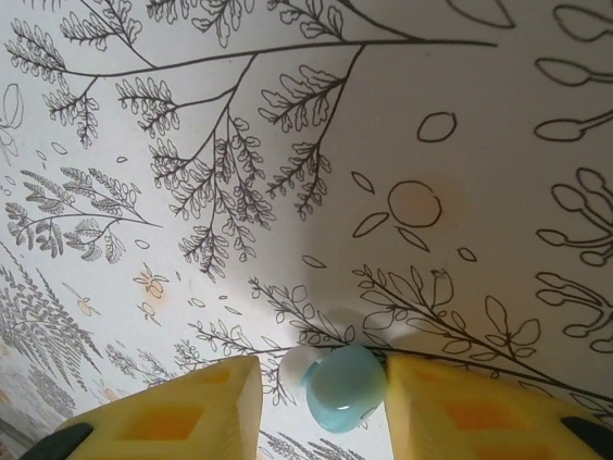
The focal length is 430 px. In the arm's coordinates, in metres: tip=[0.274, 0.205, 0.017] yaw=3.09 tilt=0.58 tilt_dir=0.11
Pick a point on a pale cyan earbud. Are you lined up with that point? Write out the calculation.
Pale cyan earbud: at (342, 383)
Going straight down, the gripper lands at: (323, 373)
Offset right in the picture ≈ 0.005 m
Offset up in the picture ≈ 0.000 m
Picture right, in the arm's axes = (cos(yaw), sin(yaw)) = (cos(3.09), sin(3.09)) = (-0.999, 0.052)
Picture up, in the arm's axes = (-sin(yaw), cos(yaw)) = (-0.052, -0.999)
Move = offset right × picture right + offset up × picture up = 0.005 × (-0.999, 0.052) + 0.000 × (-0.052, -0.999) = (-0.005, 0.000) m
Goal = tip + move = (0.274, 0.205) + (-0.005, 0.000) = (0.269, 0.205) m
Length of the move = √((-0.005)² + 0.000²) = 0.005 m
Lined up (within 0.02 m)? 0.005 < 0.02, so yes
